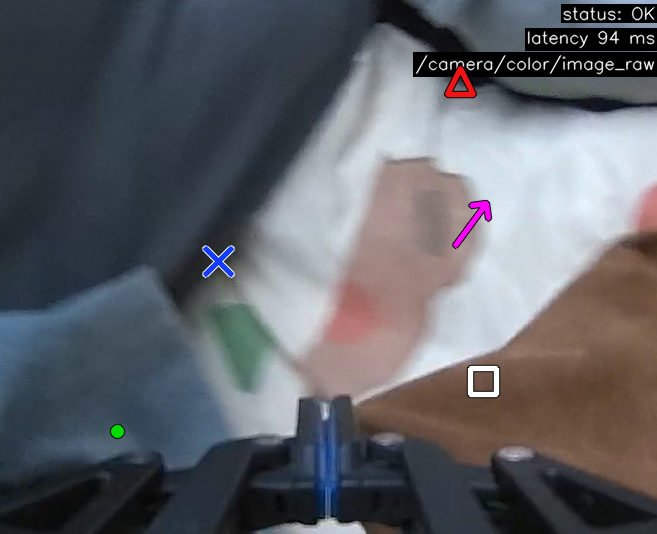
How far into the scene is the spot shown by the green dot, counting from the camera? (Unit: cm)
22 centimetres.
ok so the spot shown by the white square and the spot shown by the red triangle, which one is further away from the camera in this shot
It's the spot shown by the red triangle.
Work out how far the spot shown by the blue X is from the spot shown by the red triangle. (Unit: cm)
Around 21 centimetres.
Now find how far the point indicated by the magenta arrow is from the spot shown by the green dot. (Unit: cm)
I get 22 centimetres.
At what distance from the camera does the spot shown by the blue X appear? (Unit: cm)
The camera is 35 centimetres from the spot shown by the blue X.
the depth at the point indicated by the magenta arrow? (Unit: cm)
Roughly 32 centimetres.
